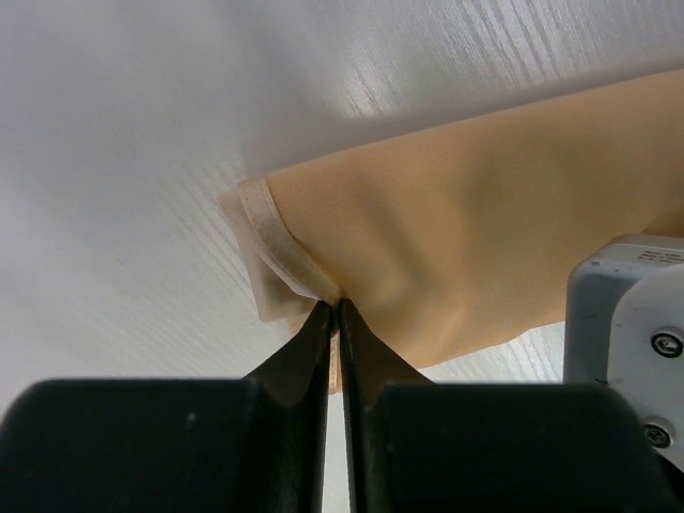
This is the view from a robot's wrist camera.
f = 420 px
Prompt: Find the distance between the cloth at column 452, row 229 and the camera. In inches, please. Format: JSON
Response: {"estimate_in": 5.9}

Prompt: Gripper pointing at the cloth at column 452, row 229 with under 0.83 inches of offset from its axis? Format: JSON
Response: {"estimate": false}

